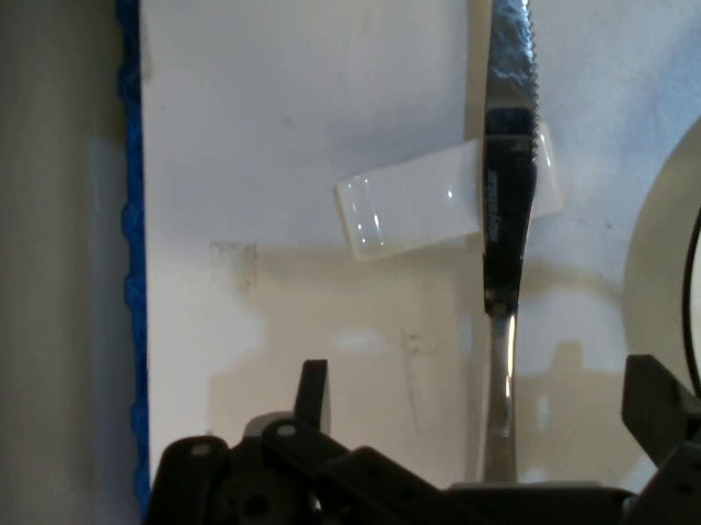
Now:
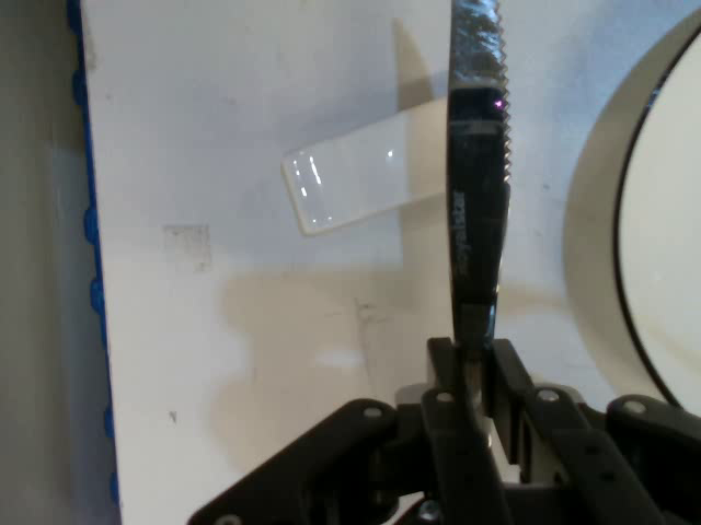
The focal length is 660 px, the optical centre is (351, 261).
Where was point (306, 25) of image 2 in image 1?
[368, 46]
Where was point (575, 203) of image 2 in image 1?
[639, 245]
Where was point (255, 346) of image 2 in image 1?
[296, 368]
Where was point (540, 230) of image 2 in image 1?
[600, 270]
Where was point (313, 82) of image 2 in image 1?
[372, 105]
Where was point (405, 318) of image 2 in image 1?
[453, 351]
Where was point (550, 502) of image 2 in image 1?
on the gripper
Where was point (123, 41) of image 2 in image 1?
[180, 52]
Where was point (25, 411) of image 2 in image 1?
[52, 403]
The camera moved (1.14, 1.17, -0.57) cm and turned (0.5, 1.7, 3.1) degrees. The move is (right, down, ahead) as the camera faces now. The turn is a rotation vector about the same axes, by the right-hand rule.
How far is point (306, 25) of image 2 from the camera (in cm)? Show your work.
Match in image 1: (368, 46)
Lens distortion: small
With the camera's turn undone = (368, 46) rotated by (-0.5, -1.7, -3.1) degrees = (337, 52)
Shift in x = 337 - 306 = 31 px
Pixels from centre = 337 - 351 = -14 px
Depth = (focal length · move right - pixels from centre · move ahead) / shift = (660 · 1.14 - (-14) · (-0.57)) / 31 = (752.4 - 7.98) / 31 = 744.42 / 31 = 24.0 cm
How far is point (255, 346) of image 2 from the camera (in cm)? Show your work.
Match in image 1: (296, 368)
Lens distortion: small
With the camera's turn undone = (296, 368) rotated by (-0.5, -1.7, -3.1) degrees = (282, 378)
Shift in y = 378 - 346 = 32 px
Pixels from centre = 378 - 261 = 117 px
Depth = (focal length · move down - pixels from centre · move ahead) / shift = (660 · 1.17 - 117 · (-0.57)) / 32 = (772.2 - (-66.69)) / 32 = 838.89 / 32 = 26.2 cm
